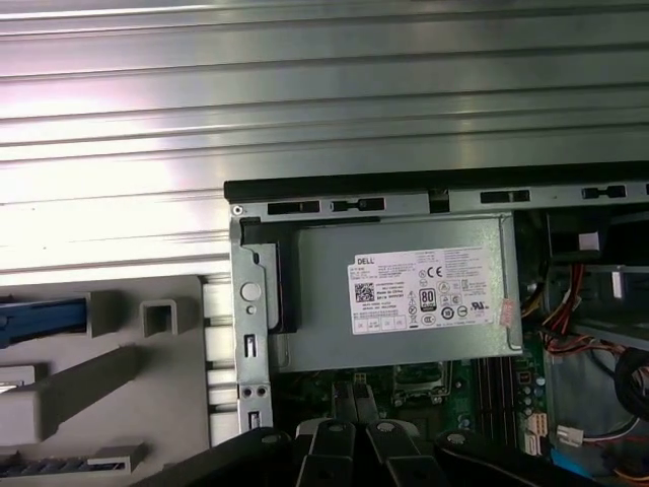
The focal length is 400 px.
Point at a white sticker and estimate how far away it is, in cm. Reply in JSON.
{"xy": [420, 289], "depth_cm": 21.8}
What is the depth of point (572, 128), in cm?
38.9
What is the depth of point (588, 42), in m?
0.392
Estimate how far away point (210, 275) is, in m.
0.372
